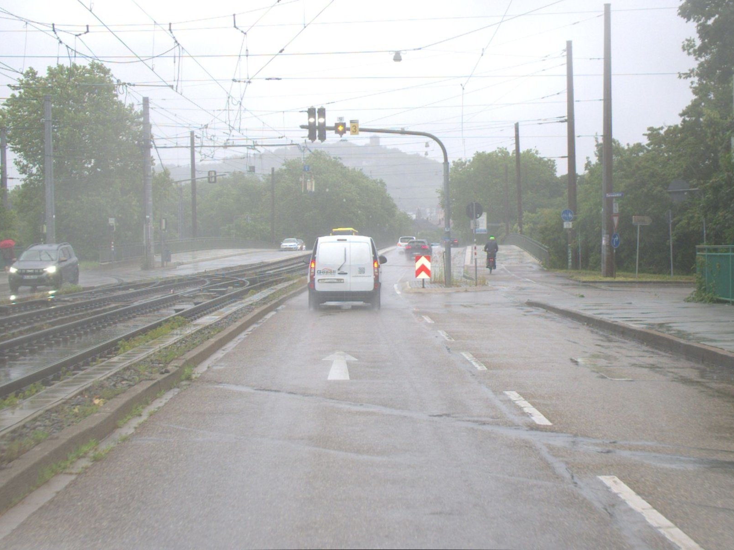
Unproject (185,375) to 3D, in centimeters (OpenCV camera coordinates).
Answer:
(-198, 109, 1715)

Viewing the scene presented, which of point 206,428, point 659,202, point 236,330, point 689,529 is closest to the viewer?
point 689,529

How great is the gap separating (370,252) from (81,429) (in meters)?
25.0

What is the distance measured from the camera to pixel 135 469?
10.6 meters

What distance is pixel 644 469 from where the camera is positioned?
10.7 meters

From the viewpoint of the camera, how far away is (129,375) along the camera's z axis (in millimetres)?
16614

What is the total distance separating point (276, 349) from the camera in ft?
74.9

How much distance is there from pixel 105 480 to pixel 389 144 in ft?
139

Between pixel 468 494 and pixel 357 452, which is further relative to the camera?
pixel 357 452

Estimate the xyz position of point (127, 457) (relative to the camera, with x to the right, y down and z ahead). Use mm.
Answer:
(-1693, 1283, 11136)

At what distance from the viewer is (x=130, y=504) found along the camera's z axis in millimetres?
9303

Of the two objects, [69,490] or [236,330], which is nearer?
[69,490]

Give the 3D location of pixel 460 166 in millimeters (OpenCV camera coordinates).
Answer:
(3207, -3711, 53961)

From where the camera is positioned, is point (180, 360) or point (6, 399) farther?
point (180, 360)

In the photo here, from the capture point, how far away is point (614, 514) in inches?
357

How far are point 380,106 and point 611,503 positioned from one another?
4494 cm

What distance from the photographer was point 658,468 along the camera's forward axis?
1076cm

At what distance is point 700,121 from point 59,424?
206 ft

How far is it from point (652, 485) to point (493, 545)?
2.42m

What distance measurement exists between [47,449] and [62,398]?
3.68 metres

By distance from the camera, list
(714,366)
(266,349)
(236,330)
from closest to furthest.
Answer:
(714,366), (266,349), (236,330)

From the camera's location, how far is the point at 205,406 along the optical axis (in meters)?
14.8

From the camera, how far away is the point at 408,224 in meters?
52.2
